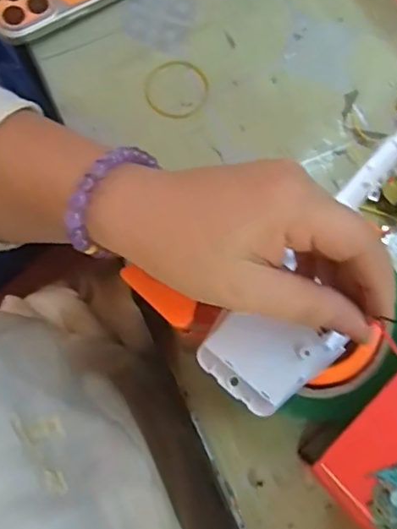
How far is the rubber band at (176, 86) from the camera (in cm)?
39.6
